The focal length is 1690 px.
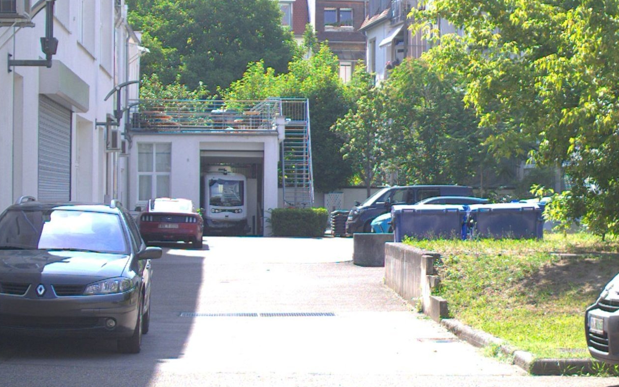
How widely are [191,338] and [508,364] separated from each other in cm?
398

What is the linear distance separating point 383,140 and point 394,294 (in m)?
46.2

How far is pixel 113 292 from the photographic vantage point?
15.5m

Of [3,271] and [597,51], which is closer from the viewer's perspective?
[3,271]

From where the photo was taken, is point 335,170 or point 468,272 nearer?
point 468,272

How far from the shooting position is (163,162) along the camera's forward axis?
64760 millimetres

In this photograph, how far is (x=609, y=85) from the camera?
66.9 feet

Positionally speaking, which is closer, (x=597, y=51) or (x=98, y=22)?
(x=597, y=51)

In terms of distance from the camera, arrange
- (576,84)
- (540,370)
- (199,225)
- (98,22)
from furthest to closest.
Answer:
(199,225) > (98,22) > (576,84) > (540,370)

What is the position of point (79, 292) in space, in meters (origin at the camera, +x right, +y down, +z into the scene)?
(-2.10, 0.90, 15.47)

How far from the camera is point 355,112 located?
7576 cm

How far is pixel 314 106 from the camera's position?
75620mm

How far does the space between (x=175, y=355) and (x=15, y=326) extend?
4.97 ft

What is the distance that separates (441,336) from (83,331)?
17.3 feet

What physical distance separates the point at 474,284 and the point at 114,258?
7.20 metres

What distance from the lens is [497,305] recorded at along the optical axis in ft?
68.3

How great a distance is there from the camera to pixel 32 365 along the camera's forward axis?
48.2 feet

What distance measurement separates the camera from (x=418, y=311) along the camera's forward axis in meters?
22.8

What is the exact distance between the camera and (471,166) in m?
70.7

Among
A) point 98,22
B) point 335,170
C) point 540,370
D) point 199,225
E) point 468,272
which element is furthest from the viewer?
point 335,170

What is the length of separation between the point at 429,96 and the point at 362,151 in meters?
3.69

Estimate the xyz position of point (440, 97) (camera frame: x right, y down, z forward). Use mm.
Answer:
(5799, -4227, 74741)

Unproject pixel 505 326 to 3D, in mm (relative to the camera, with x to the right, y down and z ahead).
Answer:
(2151, 1447, 18513)
